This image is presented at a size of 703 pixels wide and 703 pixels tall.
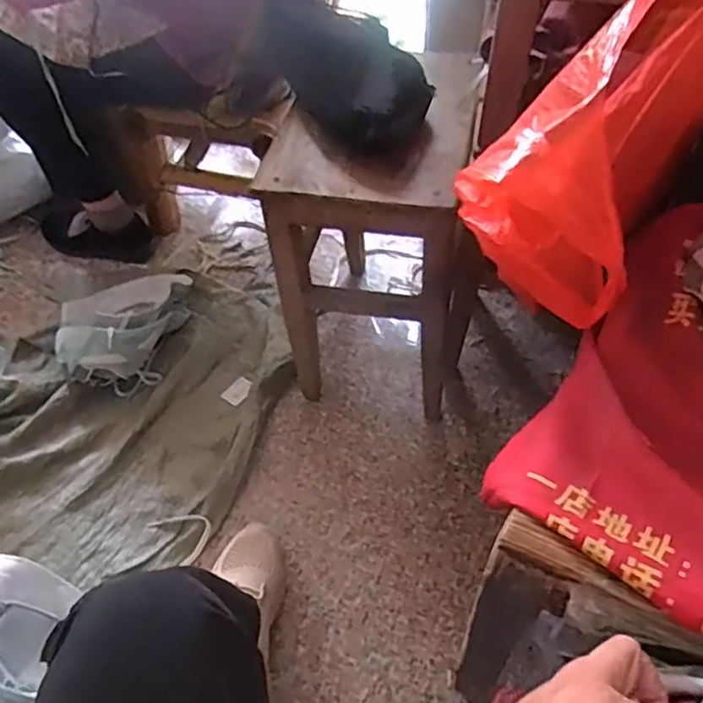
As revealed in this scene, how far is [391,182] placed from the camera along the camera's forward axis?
2.394ft

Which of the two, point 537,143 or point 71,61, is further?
point 71,61

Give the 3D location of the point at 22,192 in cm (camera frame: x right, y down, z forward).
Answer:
(-62.5, -30.2, 127.2)

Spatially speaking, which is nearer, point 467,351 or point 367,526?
point 367,526

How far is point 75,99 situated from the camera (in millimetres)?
1088

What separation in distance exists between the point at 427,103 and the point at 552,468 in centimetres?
48.3

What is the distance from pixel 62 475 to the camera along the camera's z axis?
1001 millimetres

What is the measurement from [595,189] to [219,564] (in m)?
0.664

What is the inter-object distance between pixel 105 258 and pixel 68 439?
40.2cm

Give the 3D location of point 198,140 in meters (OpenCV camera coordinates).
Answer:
(-0.253, -0.349, 1.111)

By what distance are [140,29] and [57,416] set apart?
593 mm

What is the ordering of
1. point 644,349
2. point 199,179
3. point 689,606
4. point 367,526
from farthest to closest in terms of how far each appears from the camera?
1. point 199,179
2. point 367,526
3. point 644,349
4. point 689,606

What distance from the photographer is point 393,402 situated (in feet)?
3.442

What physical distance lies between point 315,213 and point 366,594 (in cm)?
49.0

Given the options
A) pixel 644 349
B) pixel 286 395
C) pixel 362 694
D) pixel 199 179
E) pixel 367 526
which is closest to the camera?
pixel 644 349

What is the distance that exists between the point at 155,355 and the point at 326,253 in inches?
14.33

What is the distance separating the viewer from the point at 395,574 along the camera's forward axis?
88.1 centimetres

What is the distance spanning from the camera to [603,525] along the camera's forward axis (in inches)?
16.93

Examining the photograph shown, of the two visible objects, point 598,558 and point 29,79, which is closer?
point 598,558

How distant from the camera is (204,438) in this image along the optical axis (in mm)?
1038

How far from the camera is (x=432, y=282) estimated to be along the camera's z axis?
2.710 ft

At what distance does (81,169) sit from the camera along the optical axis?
1215 millimetres

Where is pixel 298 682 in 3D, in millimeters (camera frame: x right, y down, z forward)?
(-64, 403, 816)
